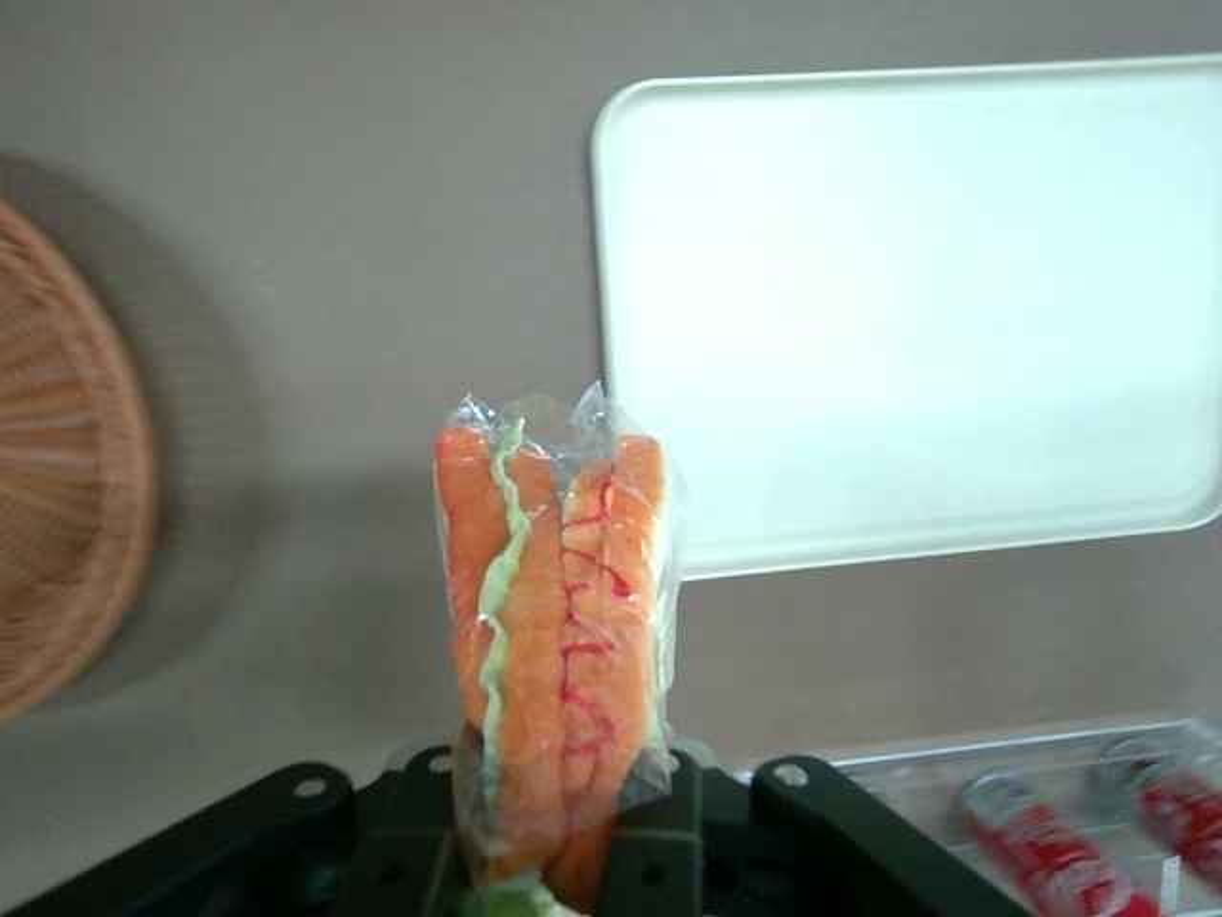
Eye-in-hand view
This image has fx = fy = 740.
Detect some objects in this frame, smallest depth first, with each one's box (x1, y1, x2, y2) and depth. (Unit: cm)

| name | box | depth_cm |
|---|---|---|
| wicker basket | [0, 201, 157, 722] | 37.6 |
| white tray | [592, 55, 1222, 579] | 41.4 |
| red soda can | [953, 770, 1161, 917] | 41.4 |
| clear plastic container | [836, 718, 1222, 917] | 47.6 |
| red soda can | [1088, 737, 1222, 890] | 48.0 |

